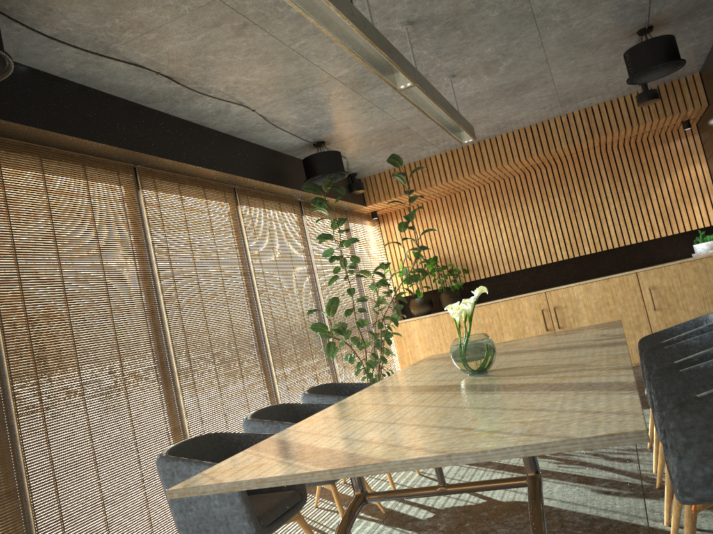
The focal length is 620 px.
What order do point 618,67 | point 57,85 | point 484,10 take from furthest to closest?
point 618,67
point 484,10
point 57,85

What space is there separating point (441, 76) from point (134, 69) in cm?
281

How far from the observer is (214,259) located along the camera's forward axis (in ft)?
19.0

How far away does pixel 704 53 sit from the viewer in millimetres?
6904

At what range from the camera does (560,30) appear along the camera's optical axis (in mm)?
5364

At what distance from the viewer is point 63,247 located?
421 cm

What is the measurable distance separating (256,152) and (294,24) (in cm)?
244

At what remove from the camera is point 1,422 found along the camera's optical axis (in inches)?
139

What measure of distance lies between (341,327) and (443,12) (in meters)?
3.68

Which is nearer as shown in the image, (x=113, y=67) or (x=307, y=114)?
(x=113, y=67)

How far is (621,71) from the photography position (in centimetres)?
689

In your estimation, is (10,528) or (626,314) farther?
(626,314)

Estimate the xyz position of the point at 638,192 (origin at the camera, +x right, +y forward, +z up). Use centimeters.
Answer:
(407, 890, 108)

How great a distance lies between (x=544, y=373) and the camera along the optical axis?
11.0 feet

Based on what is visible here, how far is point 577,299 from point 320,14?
6.79 metres

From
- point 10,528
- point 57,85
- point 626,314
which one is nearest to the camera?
point 10,528

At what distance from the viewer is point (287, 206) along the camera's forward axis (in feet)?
24.4

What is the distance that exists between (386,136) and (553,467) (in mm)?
4238

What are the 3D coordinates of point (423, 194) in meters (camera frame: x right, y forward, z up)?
(1.01, 9.32, 1.10)

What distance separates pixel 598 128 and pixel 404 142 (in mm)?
2565

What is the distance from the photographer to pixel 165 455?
351 centimetres

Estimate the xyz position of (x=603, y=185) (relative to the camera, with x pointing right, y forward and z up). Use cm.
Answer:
(370, 927, 122)

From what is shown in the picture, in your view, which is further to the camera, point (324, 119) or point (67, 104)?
point (324, 119)
